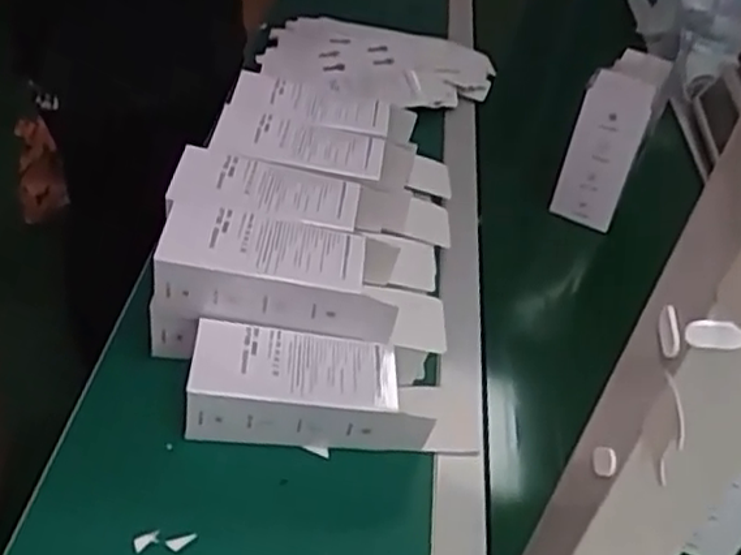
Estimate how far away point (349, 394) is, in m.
0.64
